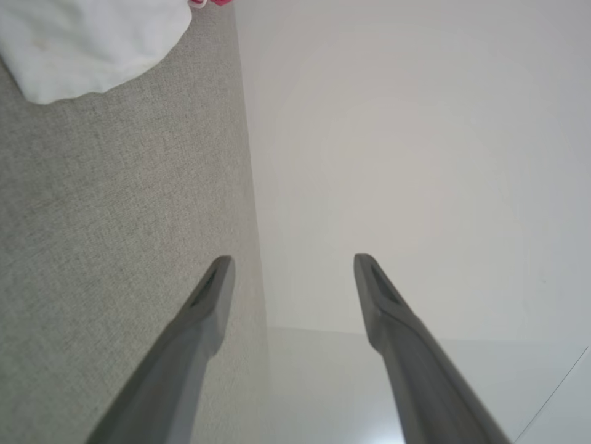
- Tell me the distance from the viewpoint to the surface at (578,158). Measure in inches. Just the number.
= 19.9
- I wonder if the surface at (107,177) is further away from the camera than the surface at (24,121).
= Yes.
- What's the as-the-crow-flies distance from the surface at (578,158) to the surface at (198,46)? Measure in inches. Just the number.
= 25.1
- What's the camera's distance to the surface at (198,46)? Measure in inches. Just the number.
= 8.9
- the surface at (514,42) further than 9 inches from cam
= Yes.
